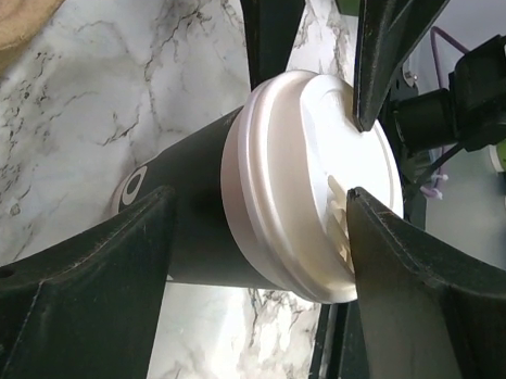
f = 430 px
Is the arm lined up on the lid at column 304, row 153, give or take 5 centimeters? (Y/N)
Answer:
Y
